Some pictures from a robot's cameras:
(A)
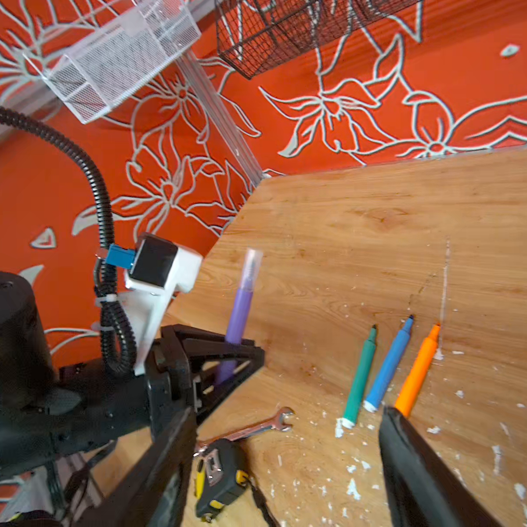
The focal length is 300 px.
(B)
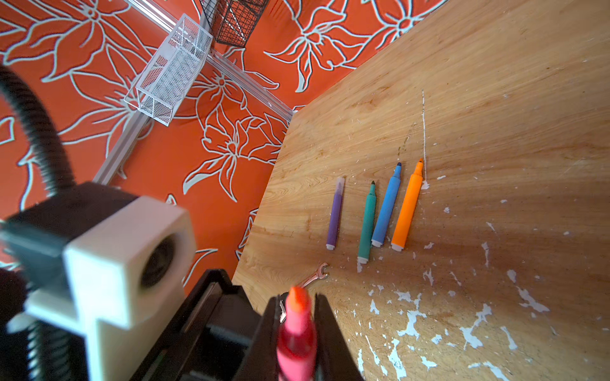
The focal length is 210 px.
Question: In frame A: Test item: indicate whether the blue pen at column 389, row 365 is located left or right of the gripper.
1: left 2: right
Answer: 2: right

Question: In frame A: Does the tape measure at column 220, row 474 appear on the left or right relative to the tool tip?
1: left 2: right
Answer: 1: left

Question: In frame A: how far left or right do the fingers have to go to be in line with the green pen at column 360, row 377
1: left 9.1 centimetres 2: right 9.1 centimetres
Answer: 2: right 9.1 centimetres

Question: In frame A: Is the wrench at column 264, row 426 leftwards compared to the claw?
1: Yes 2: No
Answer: 1: Yes

